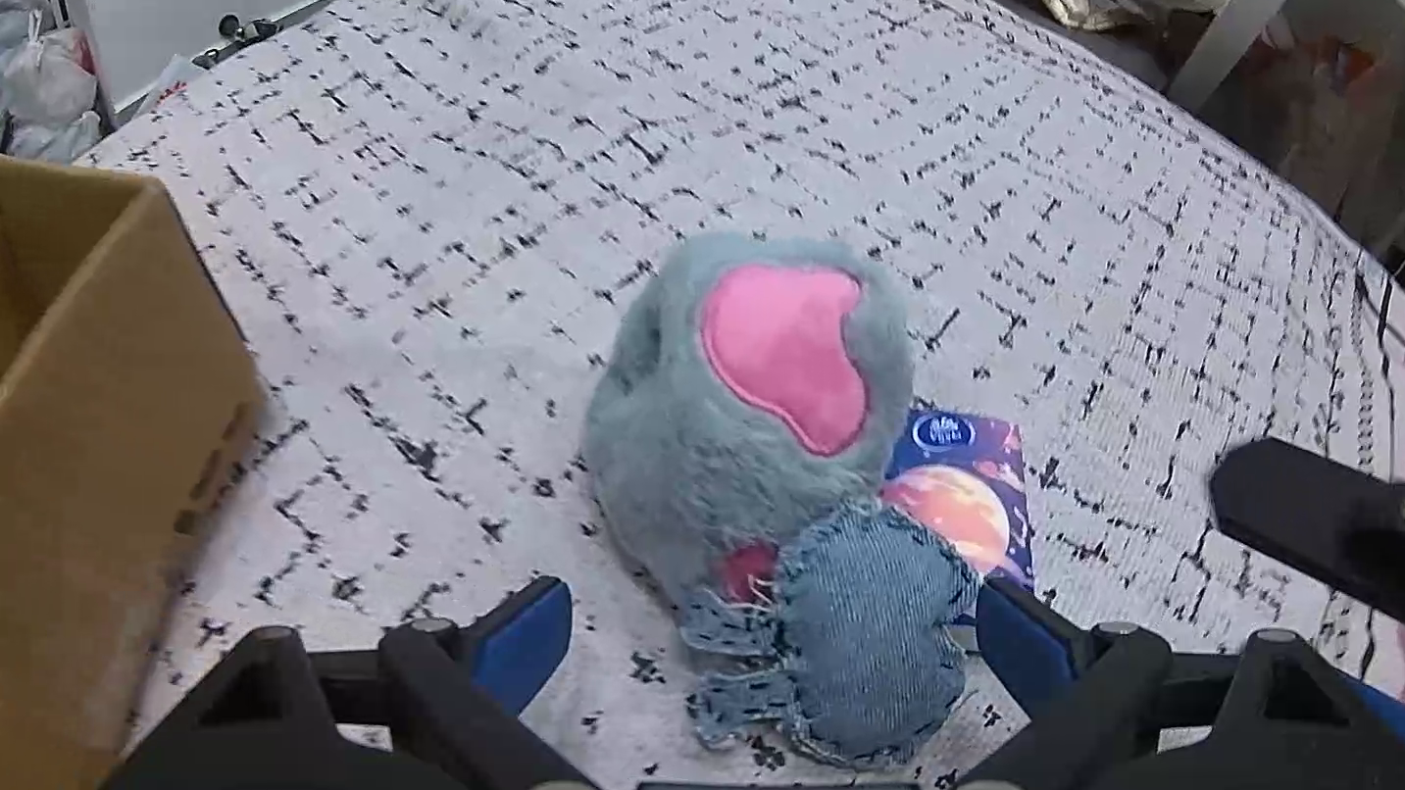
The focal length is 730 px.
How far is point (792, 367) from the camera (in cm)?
16.1
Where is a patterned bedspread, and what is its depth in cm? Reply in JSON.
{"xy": [427, 195], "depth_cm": 26.7}
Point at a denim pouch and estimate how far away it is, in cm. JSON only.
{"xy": [858, 665], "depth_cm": 15.5}
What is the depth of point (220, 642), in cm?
16.0
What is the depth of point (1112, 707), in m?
0.07
